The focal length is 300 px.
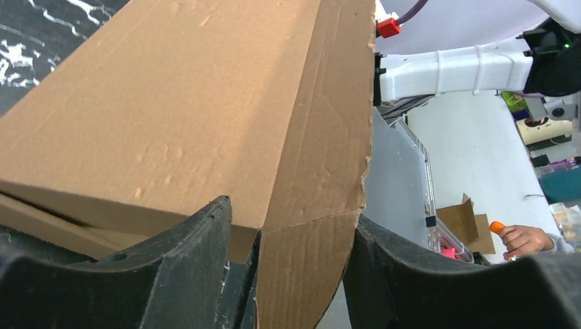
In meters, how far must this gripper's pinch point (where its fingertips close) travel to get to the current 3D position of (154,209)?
0.07

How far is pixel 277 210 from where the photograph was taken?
0.415 feet

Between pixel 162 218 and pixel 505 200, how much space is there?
2634 mm

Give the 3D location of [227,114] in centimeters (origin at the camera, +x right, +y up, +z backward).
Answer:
(-4.0, 3.6, -20.3)

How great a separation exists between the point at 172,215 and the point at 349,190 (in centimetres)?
10.1

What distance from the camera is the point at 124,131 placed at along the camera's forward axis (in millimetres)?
199

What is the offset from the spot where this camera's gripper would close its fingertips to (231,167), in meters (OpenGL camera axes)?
(-0.029, 0.018, -0.028)

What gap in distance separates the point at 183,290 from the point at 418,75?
1.511 ft

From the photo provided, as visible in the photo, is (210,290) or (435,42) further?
(435,42)

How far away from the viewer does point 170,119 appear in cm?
20.2

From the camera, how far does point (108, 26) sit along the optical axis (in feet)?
0.85

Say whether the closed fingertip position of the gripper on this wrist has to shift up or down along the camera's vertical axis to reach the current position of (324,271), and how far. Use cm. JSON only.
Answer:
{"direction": "down", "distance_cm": 2.2}

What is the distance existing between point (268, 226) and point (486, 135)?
3.05 meters

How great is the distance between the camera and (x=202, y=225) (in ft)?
0.33

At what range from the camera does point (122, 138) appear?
7.70 inches

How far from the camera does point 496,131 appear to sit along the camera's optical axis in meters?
2.56

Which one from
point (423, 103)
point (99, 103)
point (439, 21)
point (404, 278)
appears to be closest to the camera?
point (404, 278)

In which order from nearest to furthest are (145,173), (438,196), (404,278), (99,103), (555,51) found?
(404,278) → (145,173) → (99,103) → (555,51) → (438,196)

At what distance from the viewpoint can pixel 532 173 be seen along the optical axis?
2187 mm

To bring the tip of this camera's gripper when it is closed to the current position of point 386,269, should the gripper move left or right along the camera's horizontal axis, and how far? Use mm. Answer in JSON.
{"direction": "right", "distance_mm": 27}

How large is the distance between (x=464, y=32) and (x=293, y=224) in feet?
2.47

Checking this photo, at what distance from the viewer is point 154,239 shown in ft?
0.30

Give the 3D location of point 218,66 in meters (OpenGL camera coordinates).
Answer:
(-0.052, 0.078, -0.229)

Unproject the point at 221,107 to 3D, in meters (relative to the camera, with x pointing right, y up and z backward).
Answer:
(-0.044, 0.042, -0.207)

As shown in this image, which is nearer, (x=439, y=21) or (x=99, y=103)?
(x=99, y=103)

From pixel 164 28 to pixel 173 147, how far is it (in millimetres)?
136

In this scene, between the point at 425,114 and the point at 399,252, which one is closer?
the point at 399,252
